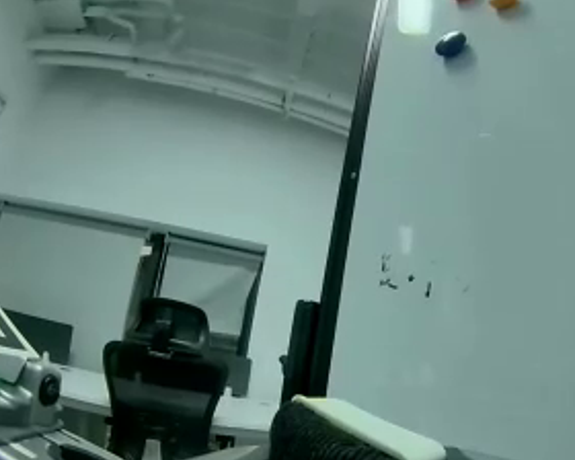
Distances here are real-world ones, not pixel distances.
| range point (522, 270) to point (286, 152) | 7.8 feet |
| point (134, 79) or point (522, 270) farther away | point (134, 79) |
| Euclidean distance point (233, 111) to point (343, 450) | 8.6 feet |
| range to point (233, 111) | 8.1 feet |
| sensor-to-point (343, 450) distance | 0.2 feet |
